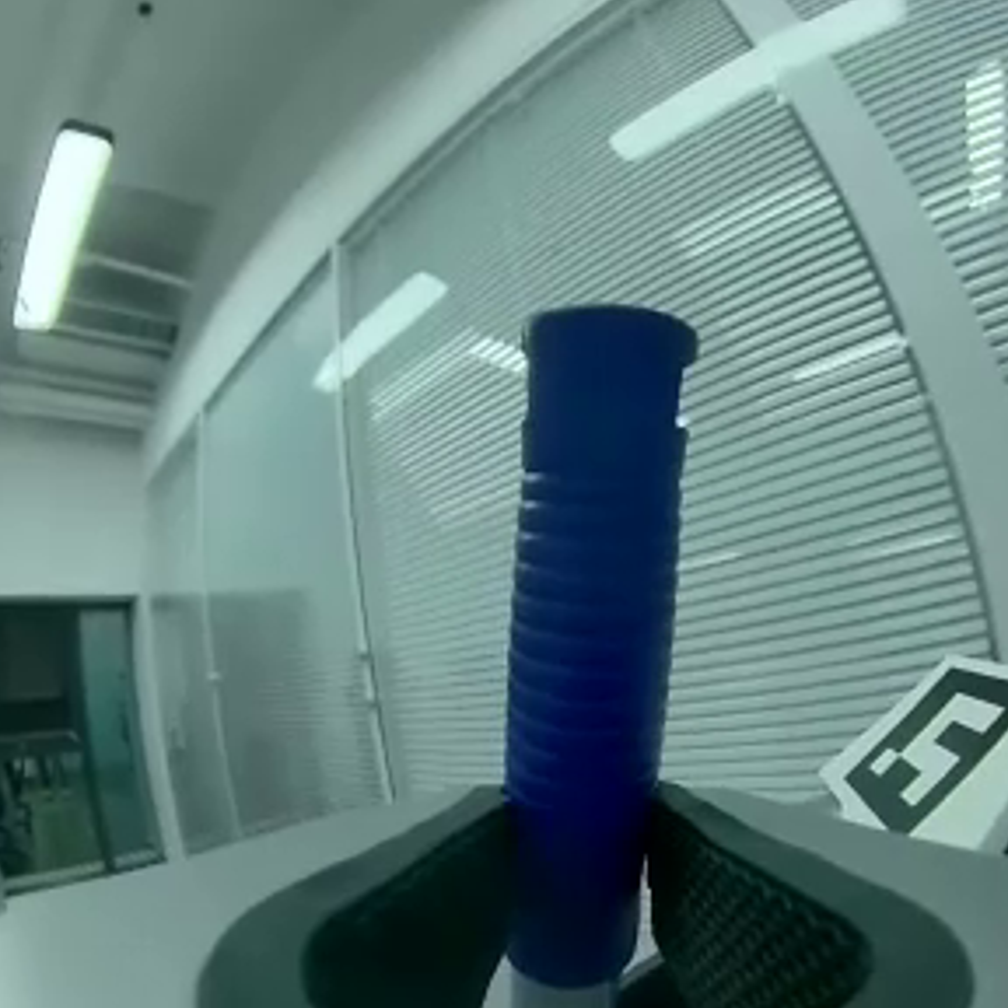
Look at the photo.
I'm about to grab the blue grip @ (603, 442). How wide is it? 1.0 inches.
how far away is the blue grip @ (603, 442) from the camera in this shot 3.1 inches.
